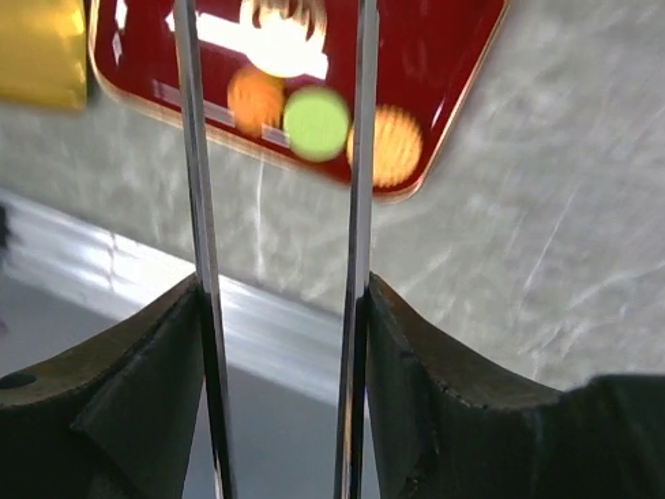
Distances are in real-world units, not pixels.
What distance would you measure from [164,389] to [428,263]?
316 millimetres

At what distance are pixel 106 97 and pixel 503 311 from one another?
0.335 meters

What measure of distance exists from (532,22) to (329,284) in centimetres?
23.2

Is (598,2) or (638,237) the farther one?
(638,237)

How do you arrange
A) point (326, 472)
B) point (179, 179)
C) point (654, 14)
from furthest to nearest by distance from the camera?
point (326, 472) → point (179, 179) → point (654, 14)

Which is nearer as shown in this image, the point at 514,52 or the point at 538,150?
the point at 514,52

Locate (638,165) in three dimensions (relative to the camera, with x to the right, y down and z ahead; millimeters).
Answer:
(188, -52, 335)

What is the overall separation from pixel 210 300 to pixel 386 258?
0.274 meters

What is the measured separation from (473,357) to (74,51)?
380 millimetres

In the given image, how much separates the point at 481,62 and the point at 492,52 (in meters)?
0.015

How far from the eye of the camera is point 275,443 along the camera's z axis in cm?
54.0

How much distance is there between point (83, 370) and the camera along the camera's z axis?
0.081m

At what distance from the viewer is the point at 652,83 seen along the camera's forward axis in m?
0.309

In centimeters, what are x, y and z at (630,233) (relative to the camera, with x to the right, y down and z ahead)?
(19.4, -1.1, 35.9)

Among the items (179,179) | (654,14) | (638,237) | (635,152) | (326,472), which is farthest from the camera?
(326,472)

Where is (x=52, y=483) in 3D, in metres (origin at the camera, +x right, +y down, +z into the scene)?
(-0.032, 0.027, 0.060)

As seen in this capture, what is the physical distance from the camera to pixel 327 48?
330 mm

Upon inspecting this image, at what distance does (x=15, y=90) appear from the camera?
1.279ft

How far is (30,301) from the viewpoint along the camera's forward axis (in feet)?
1.675

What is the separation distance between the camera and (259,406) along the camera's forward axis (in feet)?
1.697

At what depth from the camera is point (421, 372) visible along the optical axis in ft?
0.266

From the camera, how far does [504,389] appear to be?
0.072m

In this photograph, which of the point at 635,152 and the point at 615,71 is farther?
the point at 635,152
